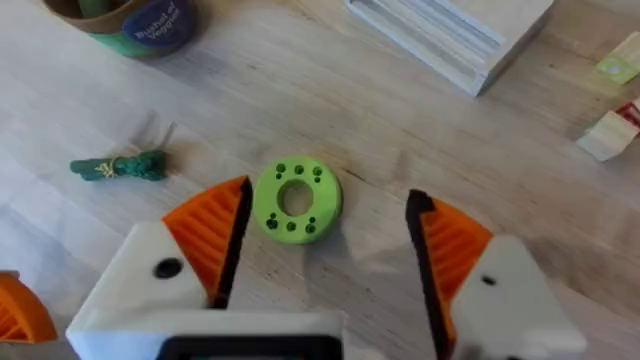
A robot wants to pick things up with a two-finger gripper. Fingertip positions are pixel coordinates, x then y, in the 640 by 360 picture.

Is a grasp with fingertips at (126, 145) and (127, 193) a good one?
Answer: Yes

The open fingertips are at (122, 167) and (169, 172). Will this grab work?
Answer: No

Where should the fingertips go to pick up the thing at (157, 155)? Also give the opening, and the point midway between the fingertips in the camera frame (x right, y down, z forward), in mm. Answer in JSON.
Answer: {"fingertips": [[124, 186], [125, 151]], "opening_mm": 41, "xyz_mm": [-226, -6, 415]}

